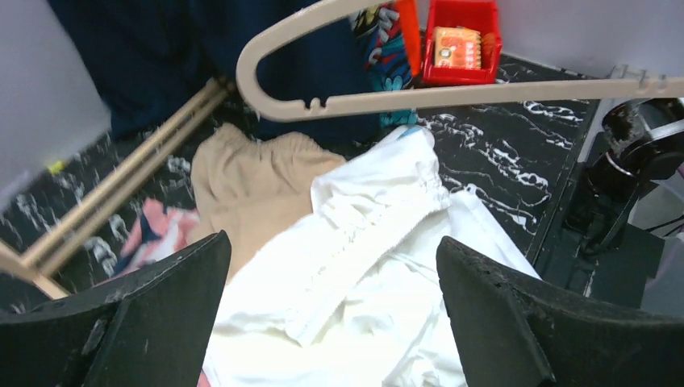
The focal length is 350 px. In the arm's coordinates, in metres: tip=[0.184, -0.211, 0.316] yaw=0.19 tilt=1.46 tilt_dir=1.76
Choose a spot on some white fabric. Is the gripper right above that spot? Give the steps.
White fabric: pixel (338, 322)
Spot straight below the gripper: (346, 347)
Error right in the image ≈ -0.007 m
Error up in the image ≈ 0.025 m
Image right, in the arm's axes = (cos(yaw), sin(yaw)) = (cos(0.19), sin(0.19)) = (0.982, 0.189)
Image up, in the arm's axes = (-sin(yaw), cos(yaw)) = (-0.189, 0.982)
Move = error right * image right + error up * image up = -0.007 * (0.982, 0.189) + 0.025 * (-0.189, 0.982) = (-0.012, 0.023) m
Target = tip + move = (0.184, -0.211) + (-0.012, 0.023) = (0.172, -0.188) m
Length of the move = sqrt((-0.012)^2 + 0.023^2) = 0.026 m
Lined up (within 0.02 m)? 0.026 >= 0.02, so no
